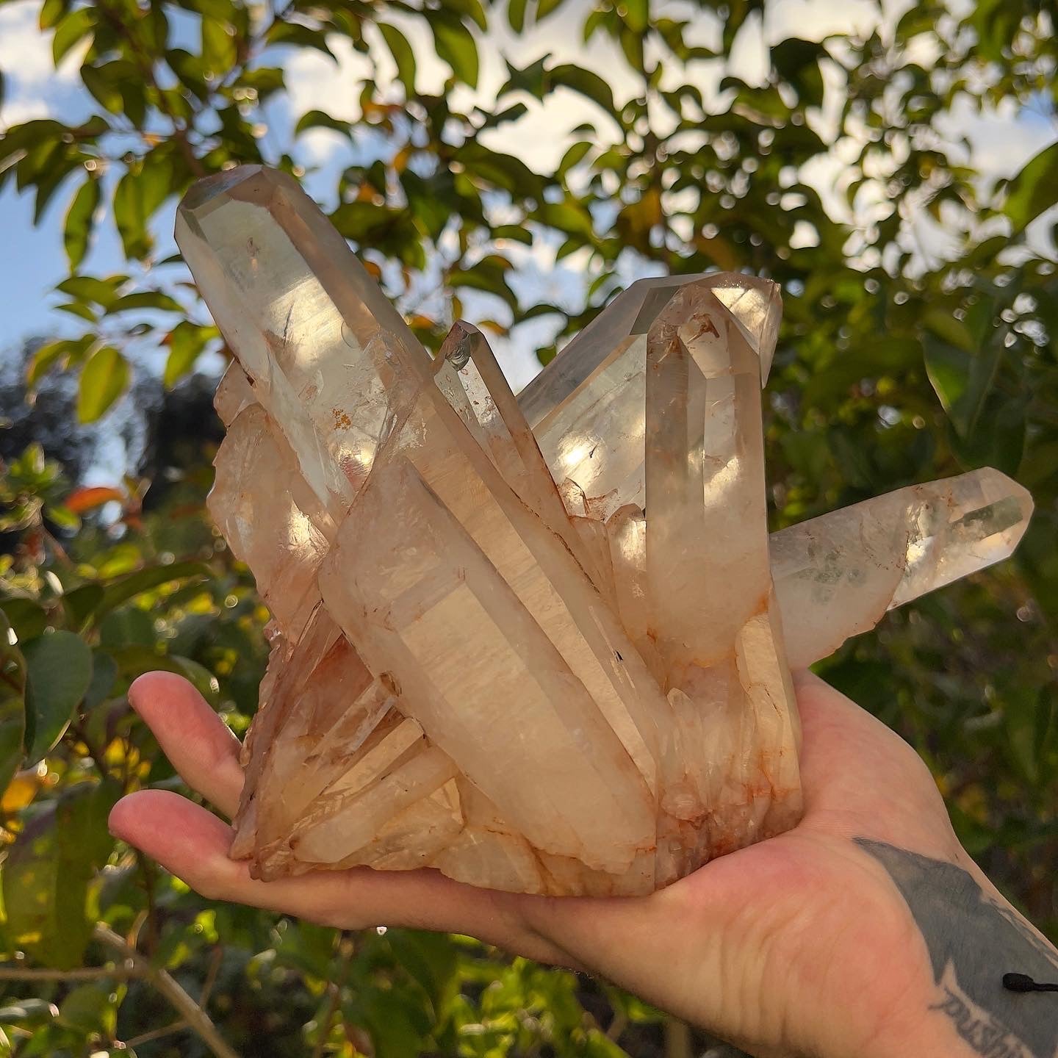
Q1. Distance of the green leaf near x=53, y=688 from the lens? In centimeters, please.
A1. Around 52.7 cm

